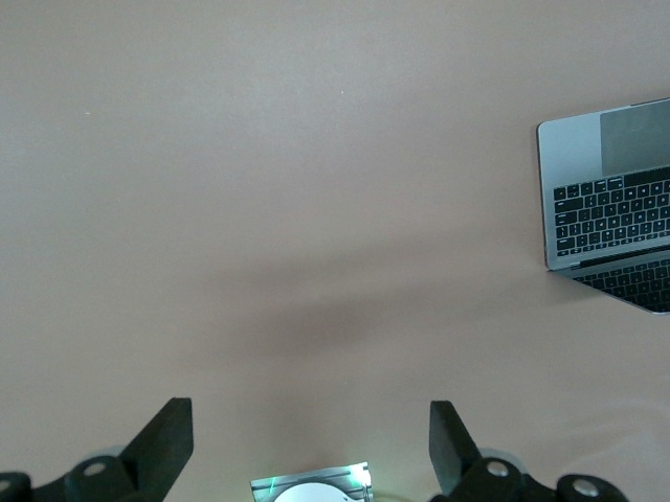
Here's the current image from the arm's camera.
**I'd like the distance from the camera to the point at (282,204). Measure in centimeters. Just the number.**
55.5

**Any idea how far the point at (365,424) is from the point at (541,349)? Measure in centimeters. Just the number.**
29.7

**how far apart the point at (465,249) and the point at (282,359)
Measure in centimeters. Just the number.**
31.4

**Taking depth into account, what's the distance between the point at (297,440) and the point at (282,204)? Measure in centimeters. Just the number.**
37.6

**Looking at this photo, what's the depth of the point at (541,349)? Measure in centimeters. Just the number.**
62.1

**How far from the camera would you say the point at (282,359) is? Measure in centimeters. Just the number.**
60.9

